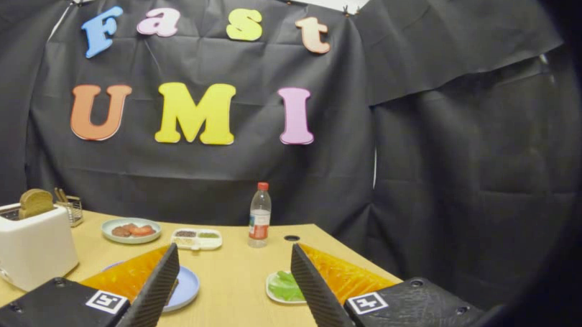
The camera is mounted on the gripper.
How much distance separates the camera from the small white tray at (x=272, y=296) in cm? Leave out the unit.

37.8

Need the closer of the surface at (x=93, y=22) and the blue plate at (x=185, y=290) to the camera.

blue plate at (x=185, y=290)

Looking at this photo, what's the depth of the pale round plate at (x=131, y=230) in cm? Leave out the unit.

57.5

